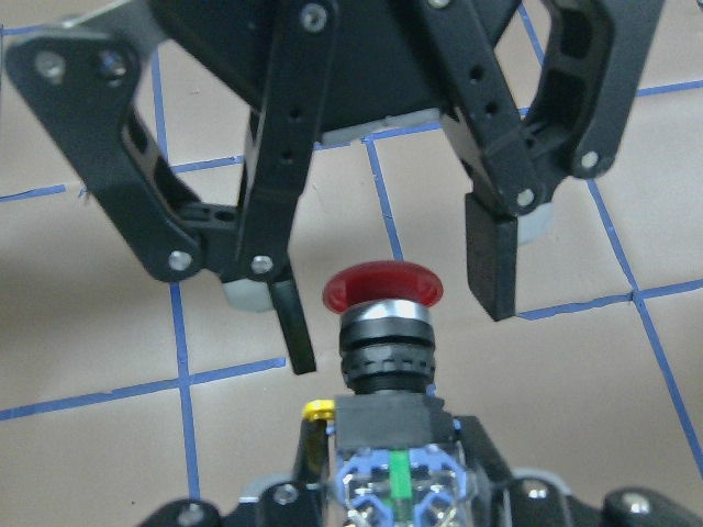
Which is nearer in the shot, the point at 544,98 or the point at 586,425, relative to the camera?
the point at 544,98

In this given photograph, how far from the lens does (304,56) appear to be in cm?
11.5

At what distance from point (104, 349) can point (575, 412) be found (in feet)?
1.548

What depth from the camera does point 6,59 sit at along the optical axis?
0.346 ft

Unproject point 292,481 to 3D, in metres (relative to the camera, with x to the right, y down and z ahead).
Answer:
(-0.015, 0.051, 0.117)

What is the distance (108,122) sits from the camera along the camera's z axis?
0.116 metres

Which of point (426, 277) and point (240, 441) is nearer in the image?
point (426, 277)

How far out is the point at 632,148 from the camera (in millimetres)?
599

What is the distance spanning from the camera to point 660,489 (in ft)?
1.556

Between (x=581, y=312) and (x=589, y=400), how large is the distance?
0.293 feet

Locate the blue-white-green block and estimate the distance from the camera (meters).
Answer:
(392, 484), 0.129 meters

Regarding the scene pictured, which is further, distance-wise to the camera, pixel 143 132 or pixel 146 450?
pixel 146 450

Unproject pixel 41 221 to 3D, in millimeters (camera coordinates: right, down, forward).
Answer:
(-349, -43, 558)

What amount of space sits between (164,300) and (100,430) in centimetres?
13.7

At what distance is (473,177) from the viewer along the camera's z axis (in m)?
0.154

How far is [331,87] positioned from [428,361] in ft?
0.285

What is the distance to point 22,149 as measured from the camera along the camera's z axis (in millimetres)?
587

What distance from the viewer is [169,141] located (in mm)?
594
